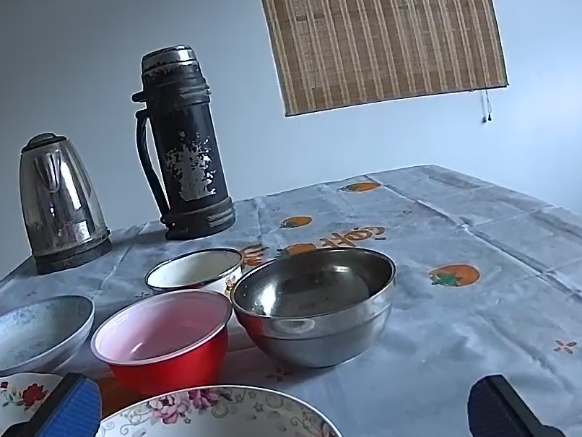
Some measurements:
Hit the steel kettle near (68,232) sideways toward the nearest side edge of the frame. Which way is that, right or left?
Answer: left
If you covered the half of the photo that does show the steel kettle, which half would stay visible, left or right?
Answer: right
